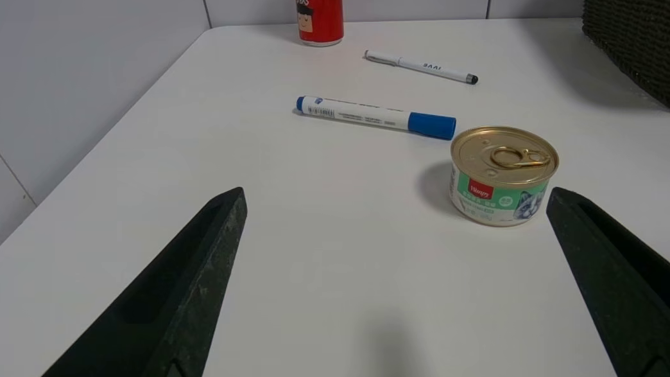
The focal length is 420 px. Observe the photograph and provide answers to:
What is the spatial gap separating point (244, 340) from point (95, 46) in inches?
12.47

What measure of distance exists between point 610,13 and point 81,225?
523 mm

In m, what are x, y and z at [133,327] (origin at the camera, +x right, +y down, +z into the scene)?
(-0.035, 0.024, 0.073)

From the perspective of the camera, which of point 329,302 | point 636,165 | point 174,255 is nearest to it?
point 174,255

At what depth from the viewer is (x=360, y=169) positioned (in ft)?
1.025

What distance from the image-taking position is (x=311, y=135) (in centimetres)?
35.6

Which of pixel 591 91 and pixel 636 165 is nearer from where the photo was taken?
pixel 636 165

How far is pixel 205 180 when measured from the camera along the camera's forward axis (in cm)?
31.9

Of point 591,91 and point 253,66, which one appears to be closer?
point 591,91

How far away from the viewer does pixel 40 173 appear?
0.324 meters

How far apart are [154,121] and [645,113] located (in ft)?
1.445

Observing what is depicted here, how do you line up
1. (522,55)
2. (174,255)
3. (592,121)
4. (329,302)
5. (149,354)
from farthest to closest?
(522,55) → (592,121) → (329,302) → (174,255) → (149,354)

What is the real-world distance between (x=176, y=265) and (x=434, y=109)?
1.085ft

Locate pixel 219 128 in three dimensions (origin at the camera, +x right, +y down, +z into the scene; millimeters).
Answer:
(-102, -53, 379)

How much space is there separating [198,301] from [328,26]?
477 mm

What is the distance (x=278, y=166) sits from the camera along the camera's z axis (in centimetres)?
32.6

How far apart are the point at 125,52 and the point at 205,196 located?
21.9 cm

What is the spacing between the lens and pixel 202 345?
8.7 cm

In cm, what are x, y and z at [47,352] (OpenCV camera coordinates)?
(-14.4, 8.3, 21.3)

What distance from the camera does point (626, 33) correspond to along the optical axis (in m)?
0.394

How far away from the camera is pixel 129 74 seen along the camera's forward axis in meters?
0.432

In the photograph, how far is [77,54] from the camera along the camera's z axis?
1.194 feet

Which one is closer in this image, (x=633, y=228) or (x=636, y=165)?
(x=633, y=228)
